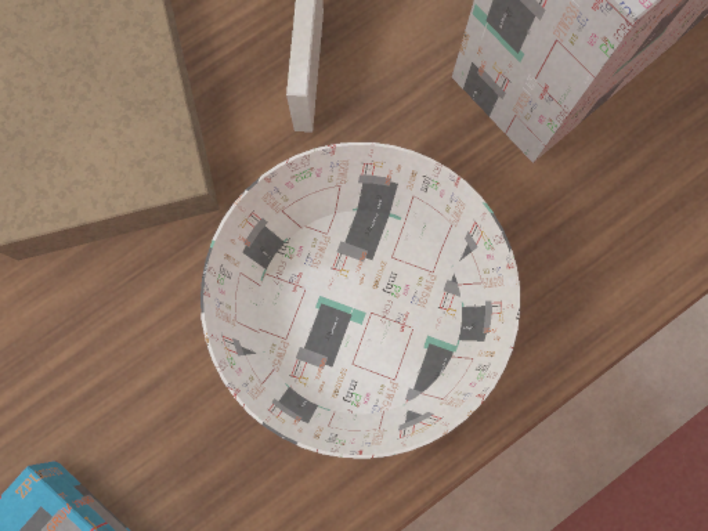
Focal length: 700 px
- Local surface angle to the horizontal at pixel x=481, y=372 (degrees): 73
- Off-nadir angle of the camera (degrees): 11
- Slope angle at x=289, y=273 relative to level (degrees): 0
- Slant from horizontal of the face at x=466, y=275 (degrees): 72
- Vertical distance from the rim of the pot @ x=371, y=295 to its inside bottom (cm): 5.0
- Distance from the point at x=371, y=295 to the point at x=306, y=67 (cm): 11.3
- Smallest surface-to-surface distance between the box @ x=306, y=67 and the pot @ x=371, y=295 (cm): 3.2
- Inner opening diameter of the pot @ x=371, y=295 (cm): 13.2
